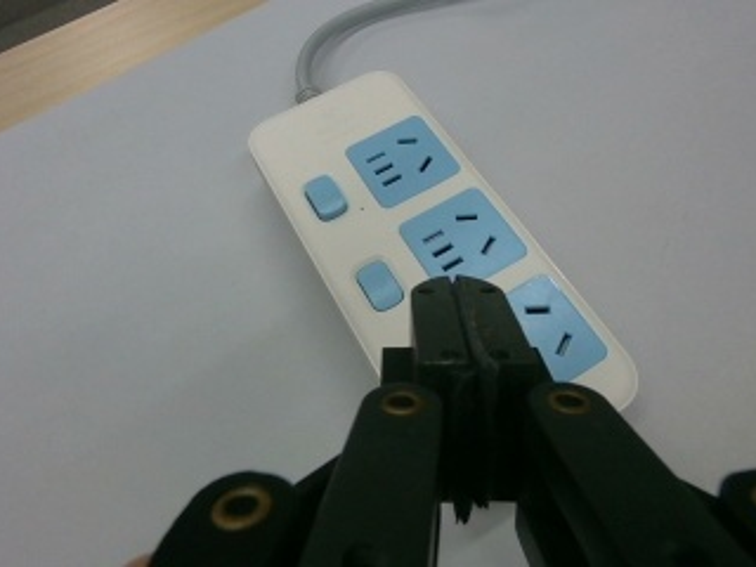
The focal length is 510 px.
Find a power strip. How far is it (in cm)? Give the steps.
Position in the image: (402, 218)
Opposite edges: (357, 335), (508, 210)
Apparent size = sqrt((508 - 357)^2 + (335 - 210)^2) = 196 px
Real size ≈ 7.0 cm
Depth = focal length * real size / apparent size = 510 * 7.0 / 196 = 18.2 cm
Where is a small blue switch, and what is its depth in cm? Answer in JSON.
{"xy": [374, 277], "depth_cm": 17.6}
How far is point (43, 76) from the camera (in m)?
0.31
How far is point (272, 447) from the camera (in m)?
0.18
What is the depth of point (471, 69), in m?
0.26
